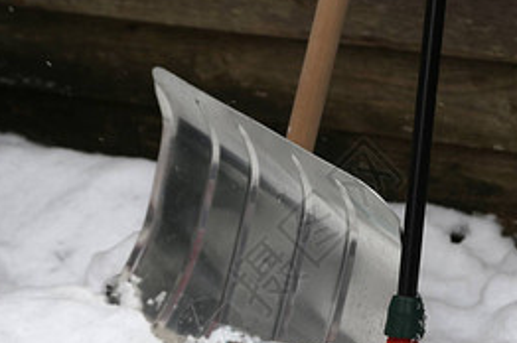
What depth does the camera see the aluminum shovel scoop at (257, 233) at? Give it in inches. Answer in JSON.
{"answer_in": 68.5}
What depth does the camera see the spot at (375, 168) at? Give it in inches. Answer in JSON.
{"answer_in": 80.8}
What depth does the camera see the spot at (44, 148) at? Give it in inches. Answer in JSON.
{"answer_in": 85.8}
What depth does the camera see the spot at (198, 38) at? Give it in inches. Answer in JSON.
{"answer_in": 81.5}
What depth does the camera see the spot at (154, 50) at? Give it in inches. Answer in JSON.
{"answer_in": 82.4}
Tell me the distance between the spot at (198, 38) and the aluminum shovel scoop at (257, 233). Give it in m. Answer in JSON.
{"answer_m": 0.449}
